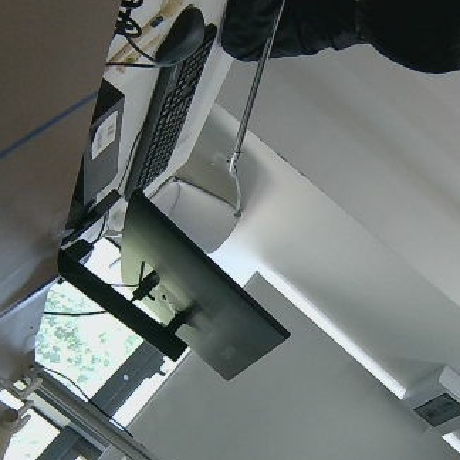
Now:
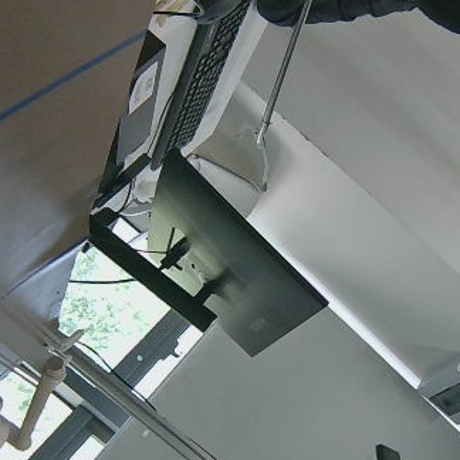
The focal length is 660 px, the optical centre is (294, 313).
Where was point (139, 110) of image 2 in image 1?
[103, 154]
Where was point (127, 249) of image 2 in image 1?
[98, 283]
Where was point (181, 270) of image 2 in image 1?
[153, 300]
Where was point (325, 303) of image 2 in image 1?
[288, 334]
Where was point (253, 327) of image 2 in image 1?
[224, 354]
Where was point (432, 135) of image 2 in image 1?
[407, 153]
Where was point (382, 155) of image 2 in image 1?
[359, 173]
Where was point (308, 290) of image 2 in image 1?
[270, 322]
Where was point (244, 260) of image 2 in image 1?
[210, 294]
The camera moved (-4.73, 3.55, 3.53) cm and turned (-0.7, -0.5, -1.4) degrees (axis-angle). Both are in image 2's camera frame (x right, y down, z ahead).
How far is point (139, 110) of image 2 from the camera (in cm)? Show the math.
Same point in image 1: (103, 154)
Lens distortion: small
Without the rotation = (103, 154) rotated by (0.7, 0.5, 1.4) degrees = (113, 141)
Shift in y = 141 - 110 = 31 px
Pixels from centre = 141 - 313 = -172 px
Depth = (focal length * move down - pixels from centre * move ahead) / shift = (660 * 3.55 - (-172) * 3.53) / 31 = (2343 - (-607.16)) / 31 = 2950.16 / 31 = 95.2 cm
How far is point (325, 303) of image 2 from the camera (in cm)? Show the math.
Same point in image 1: (288, 334)
Lens distortion: small
Without the rotation = (288, 334) rotated by (0.7, 0.5, 1.4) degrees = (293, 326)
Shift in x = 293 - 325 = -32 px
Pixels from centre = 293 - 294 = -1 px
Depth = (focal length * move right - pixels from centre * move ahead) / shift = (660 * (-4.73) - (-1) * 3.53) / (-32) = (-3121.8 - (-3.53)) / (-32) = -3118.27 / (-32) = 97.4 cm
